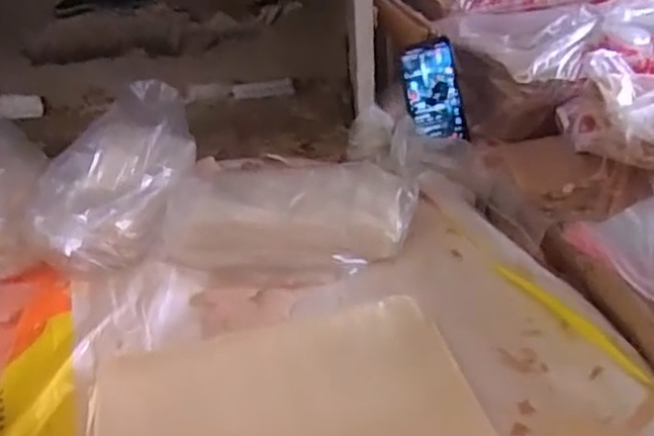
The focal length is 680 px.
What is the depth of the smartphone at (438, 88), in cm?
94.6
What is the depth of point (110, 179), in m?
0.838
